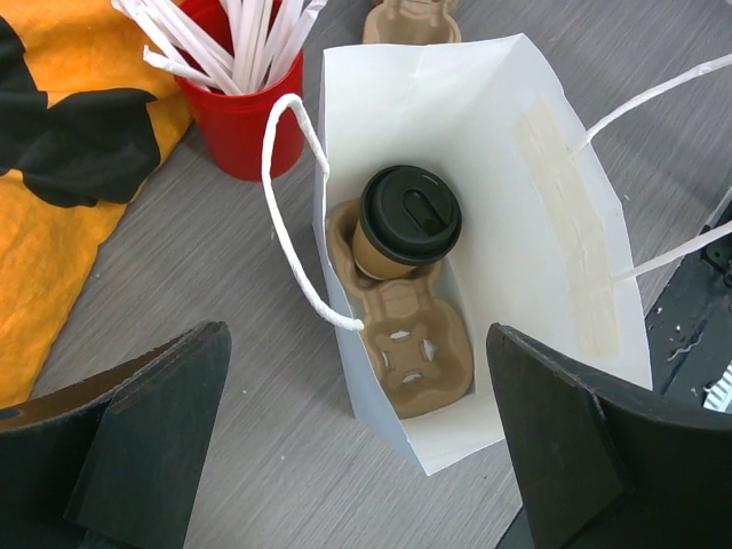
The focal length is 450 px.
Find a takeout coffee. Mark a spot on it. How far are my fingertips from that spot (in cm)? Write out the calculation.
Where the fingertips would meet: at (356, 332), depth ~ 14.9 cm
Takeout coffee: at (410, 217), depth ~ 35.7 cm
Forward = object depth - fingertip depth = 35.7 - 14.9 = 20.8 cm
Right of the fingertips ~ 3.7 cm
Down from the fingertips ~ -6.5 cm
Straight-line distance = sqrt(forward**2 + right**2 + down**2) = sqrt(20.8**2 + 3.7**2 + (-6.5)**2) = 22.1 cm
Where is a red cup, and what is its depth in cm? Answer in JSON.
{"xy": [232, 120], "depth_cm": 36.8}
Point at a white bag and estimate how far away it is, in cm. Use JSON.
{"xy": [476, 113], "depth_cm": 30.0}
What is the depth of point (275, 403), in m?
0.44
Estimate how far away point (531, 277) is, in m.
0.31
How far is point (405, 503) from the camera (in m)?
0.44
